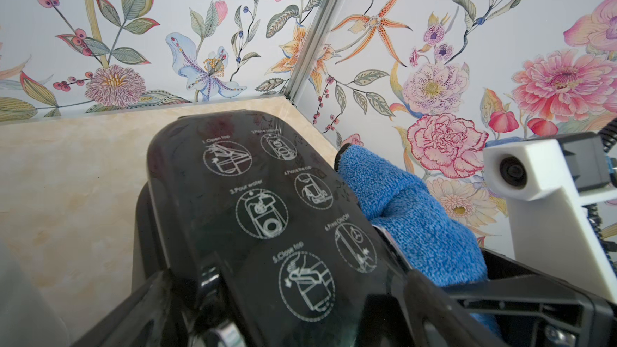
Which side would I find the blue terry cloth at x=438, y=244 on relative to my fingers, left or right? right
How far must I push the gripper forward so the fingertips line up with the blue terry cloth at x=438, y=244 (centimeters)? 3.3
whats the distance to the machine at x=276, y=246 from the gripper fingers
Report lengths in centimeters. 1.9
